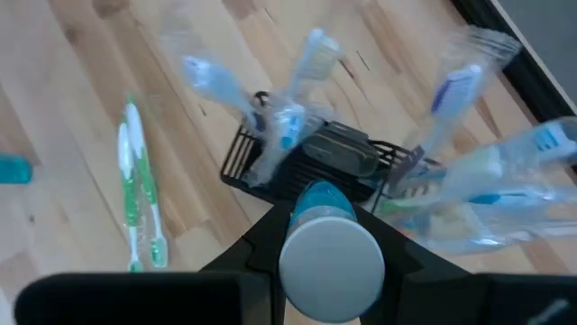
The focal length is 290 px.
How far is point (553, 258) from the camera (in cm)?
30.0
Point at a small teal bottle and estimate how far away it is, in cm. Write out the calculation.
Position in the image: (14, 165)
Endpoints: (16, 155), (16, 183)
Span in pixels = 183 − 155 = 28 px
Real span ≈ 3.0 cm
Distance from the camera = focal length × real span ÷ span in pixels = 290 × 3.0 ÷ 28 = 31.1 cm
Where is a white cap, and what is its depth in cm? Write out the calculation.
Position in the image: (331, 263)
Endpoints: (279, 269), (384, 269)
Span in pixels = 384 − 279 = 105 px
Real span ≈ 2.3 cm
Distance from the camera = focal length × real span ÷ span in pixels = 290 × 2.3 ÷ 105 = 6.4 cm
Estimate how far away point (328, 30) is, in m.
0.333
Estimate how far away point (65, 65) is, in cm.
33.1
